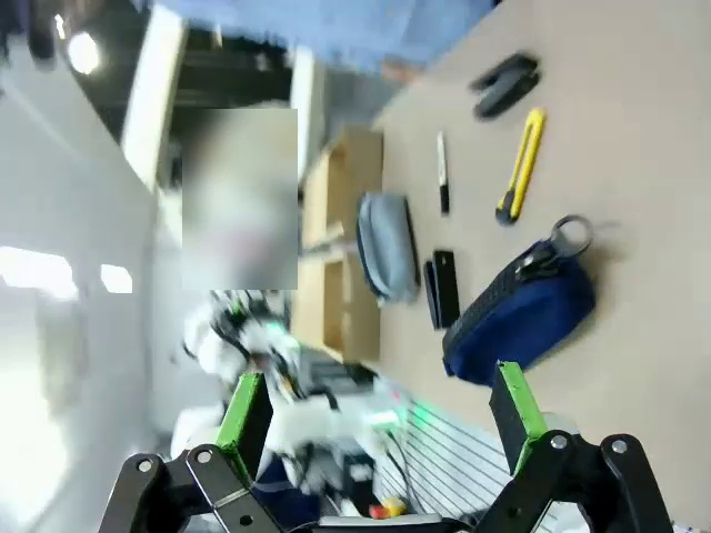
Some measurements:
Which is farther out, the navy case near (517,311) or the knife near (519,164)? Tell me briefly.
Farther: the knife

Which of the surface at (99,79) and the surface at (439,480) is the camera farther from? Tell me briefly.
The surface at (99,79), by depth.

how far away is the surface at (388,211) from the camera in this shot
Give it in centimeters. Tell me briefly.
Approximately 74.1 cm.

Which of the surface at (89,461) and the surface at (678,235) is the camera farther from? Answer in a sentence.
The more distant is the surface at (89,461).

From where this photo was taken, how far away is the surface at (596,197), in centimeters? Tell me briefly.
Around 34.8 cm.

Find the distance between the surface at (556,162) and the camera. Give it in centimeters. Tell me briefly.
About 40.3 cm.

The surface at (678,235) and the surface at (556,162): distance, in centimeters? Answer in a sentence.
I get 17.7 cm.

